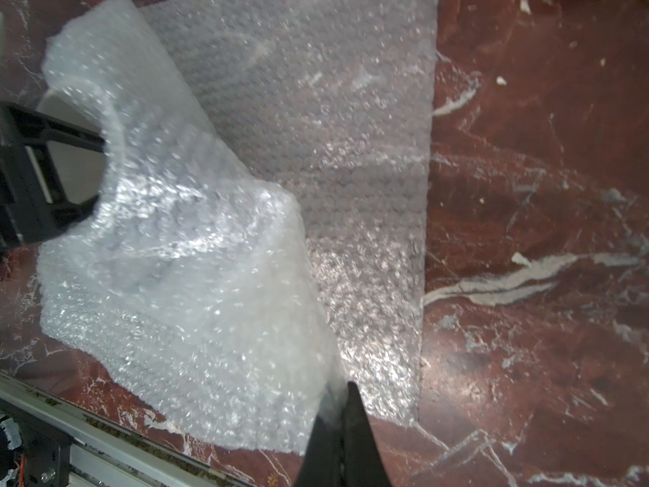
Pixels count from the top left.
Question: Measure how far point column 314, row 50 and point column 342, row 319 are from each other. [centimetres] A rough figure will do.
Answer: distance from point column 314, row 50 to point column 342, row 319 is roughly 18 cm

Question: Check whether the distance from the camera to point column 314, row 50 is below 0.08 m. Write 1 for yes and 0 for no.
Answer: 0

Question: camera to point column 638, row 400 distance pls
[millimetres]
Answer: Seen from the camera, point column 638, row 400 lies at a depth of 138 mm.

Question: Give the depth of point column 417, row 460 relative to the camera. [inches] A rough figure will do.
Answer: Point column 417, row 460 lies at roughly 7 in from the camera.

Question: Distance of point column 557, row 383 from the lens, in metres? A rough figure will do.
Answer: From where the picture was taken, point column 557, row 383 is about 0.15 m away.

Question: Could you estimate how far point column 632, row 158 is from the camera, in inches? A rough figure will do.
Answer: Along the camera's viewing axis, point column 632, row 158 is 5 in out.

